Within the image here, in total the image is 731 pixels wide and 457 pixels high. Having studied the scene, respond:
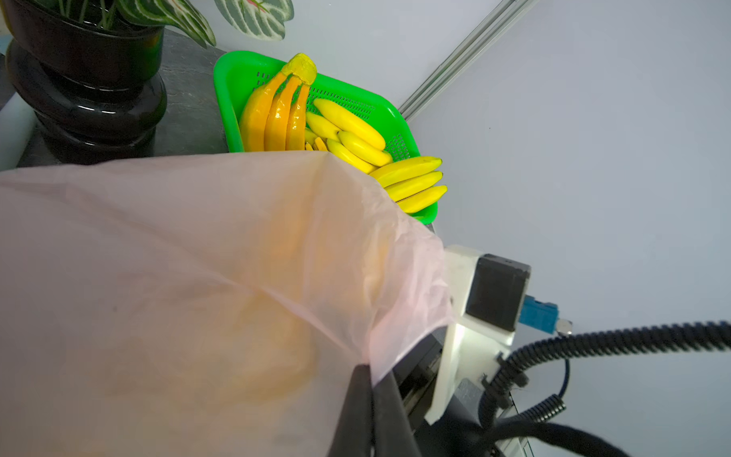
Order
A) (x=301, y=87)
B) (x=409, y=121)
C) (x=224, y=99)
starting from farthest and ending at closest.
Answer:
(x=409, y=121)
(x=301, y=87)
(x=224, y=99)

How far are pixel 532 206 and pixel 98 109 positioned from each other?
68.0cm

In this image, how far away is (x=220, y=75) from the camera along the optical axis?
12.95 inches

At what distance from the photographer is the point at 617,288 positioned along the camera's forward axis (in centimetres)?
48.0

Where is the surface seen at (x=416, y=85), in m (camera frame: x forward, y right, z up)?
(0.740, 0.141, 0.369)

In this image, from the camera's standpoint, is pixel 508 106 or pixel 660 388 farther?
pixel 508 106

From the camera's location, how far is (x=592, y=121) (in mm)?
506

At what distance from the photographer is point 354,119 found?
47.5cm

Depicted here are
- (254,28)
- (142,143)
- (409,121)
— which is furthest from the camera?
(409,121)

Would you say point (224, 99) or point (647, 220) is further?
point (647, 220)

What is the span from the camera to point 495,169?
629 millimetres

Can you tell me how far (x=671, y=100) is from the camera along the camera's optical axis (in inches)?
17.10

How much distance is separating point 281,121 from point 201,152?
120 millimetres

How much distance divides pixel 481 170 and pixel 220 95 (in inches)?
22.13

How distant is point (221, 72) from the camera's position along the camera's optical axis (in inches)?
13.04

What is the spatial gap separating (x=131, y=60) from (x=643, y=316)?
743 mm

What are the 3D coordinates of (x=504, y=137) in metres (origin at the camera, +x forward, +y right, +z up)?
(0.617, 0.317, 0.195)

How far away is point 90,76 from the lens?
20.3cm

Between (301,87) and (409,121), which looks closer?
(301,87)

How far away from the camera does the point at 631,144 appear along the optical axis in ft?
1.534

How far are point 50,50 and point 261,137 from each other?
22.0 centimetres

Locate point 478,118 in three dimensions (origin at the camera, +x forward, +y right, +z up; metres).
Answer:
(0.659, 0.276, 0.253)

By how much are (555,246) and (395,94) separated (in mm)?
528
